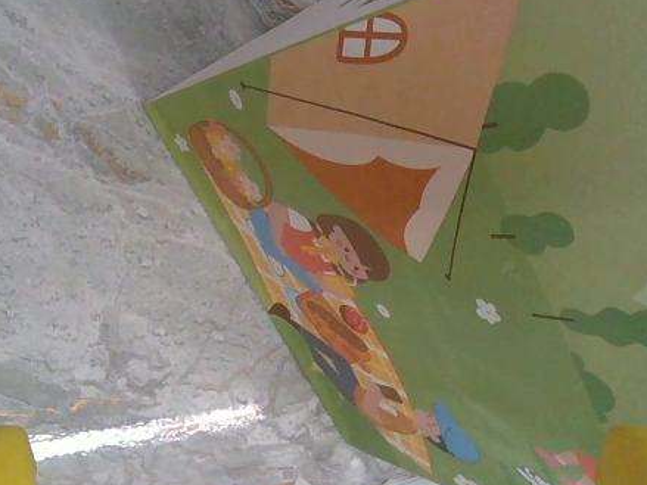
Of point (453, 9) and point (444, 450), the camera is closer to point (453, 9).
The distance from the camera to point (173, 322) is 0.25 metres.
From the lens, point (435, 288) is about 0.18 metres away.
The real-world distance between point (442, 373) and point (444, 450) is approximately 0.05 metres.
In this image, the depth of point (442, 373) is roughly 0.20 metres.
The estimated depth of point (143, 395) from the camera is 0.25 metres.
